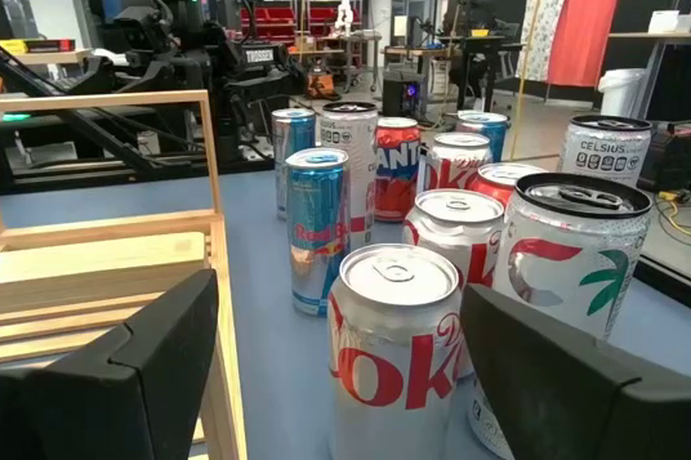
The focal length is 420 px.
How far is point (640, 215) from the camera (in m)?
0.167
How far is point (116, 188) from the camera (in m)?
0.675
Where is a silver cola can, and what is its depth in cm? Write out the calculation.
Pixel: (396, 338)
Endpoints: (330, 351), (458, 351)
Apparent size = 458 - 330 = 128 px
Actual size ≈ 5.7 cm
Distance = focal length * actual size / apparent size = 420 * 5.7 / 128 = 18.7 cm
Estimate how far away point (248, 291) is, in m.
0.383
